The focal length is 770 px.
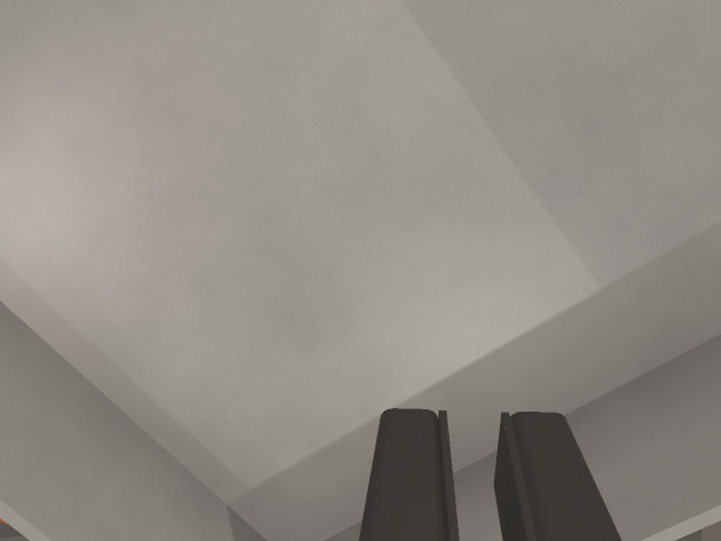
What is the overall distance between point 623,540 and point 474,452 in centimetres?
7.5

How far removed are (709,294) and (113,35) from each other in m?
0.21

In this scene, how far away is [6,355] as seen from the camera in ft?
0.84

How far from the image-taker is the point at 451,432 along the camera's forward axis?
29.1cm

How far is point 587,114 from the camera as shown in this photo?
0.757ft

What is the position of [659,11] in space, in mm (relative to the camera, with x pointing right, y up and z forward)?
(84, 73, 216)

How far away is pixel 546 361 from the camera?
0.27 metres

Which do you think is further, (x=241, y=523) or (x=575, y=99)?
(x=241, y=523)

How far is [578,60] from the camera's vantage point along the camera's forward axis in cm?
22.3

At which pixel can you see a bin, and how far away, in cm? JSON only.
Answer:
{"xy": [349, 252], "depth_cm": 25.5}

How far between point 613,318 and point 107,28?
187 millimetres

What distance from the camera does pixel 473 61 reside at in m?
0.22

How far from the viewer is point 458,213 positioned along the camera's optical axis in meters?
0.25

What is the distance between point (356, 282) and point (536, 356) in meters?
0.07

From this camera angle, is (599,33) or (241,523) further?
(241,523)

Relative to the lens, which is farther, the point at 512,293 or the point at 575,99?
the point at 512,293

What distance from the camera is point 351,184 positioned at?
0.798 feet

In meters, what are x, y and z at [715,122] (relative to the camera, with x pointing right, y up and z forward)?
(0.107, 0.044, 0.231)
